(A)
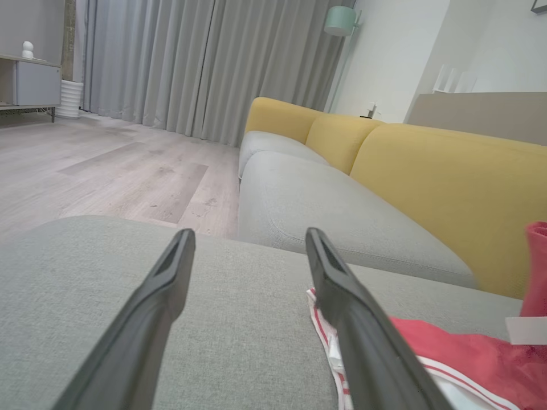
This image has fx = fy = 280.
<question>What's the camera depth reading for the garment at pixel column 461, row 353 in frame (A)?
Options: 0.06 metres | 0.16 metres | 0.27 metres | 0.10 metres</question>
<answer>0.27 metres</answer>
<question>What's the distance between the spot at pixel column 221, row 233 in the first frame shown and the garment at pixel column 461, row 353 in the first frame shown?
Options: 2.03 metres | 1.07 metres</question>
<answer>1.07 metres</answer>
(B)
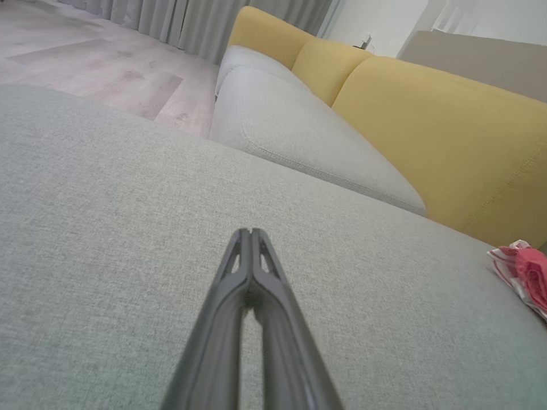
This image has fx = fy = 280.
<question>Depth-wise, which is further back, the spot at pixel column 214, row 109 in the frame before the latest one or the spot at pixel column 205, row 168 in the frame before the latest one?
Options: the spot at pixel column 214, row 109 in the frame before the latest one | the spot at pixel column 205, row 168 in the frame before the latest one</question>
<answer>the spot at pixel column 214, row 109 in the frame before the latest one</answer>
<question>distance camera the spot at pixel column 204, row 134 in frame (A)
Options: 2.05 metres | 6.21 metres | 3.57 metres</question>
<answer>3.57 metres</answer>
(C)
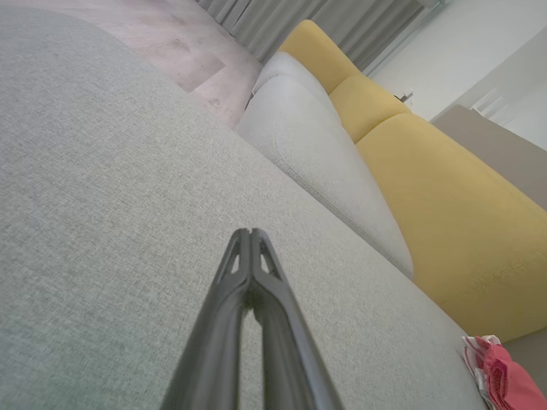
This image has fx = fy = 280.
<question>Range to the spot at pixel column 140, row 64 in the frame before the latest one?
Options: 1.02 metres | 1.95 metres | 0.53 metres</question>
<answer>1.95 metres</answer>
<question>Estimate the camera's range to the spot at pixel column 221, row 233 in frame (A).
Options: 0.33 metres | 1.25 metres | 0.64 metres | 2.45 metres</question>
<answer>1.25 metres</answer>
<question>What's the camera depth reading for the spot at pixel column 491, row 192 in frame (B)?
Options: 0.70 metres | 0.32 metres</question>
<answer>0.70 metres</answer>
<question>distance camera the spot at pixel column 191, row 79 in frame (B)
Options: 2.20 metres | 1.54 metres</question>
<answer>2.20 metres</answer>
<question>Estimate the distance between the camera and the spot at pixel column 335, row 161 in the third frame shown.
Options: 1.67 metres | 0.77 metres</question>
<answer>0.77 metres</answer>
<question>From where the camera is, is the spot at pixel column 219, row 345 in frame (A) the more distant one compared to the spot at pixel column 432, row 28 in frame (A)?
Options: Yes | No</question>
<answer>No</answer>
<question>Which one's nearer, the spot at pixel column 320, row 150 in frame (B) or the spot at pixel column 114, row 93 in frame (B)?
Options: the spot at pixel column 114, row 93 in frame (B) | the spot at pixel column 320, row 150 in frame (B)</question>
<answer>the spot at pixel column 320, row 150 in frame (B)</answer>
